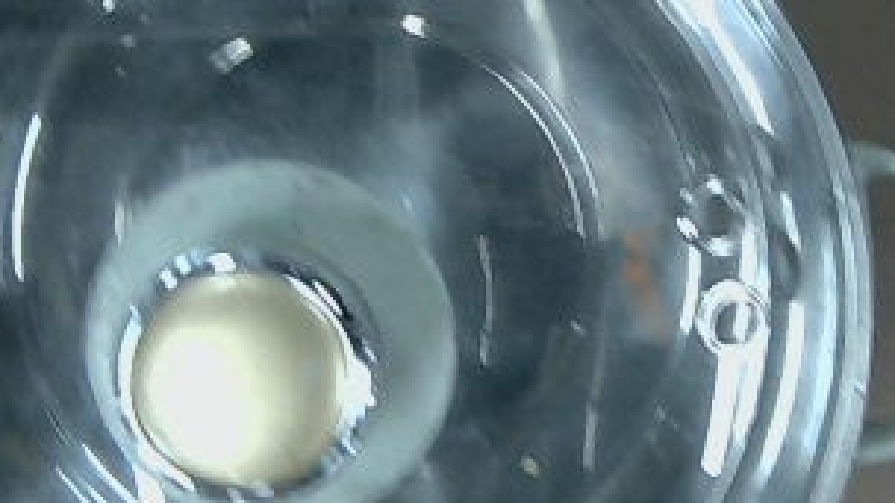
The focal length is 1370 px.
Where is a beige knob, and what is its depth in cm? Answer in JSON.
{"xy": [245, 363], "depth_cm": 23.3}
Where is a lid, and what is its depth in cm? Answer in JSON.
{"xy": [298, 233], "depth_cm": 25.3}
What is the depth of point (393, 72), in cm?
37.7
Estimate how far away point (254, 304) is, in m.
0.235
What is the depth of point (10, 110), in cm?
32.8
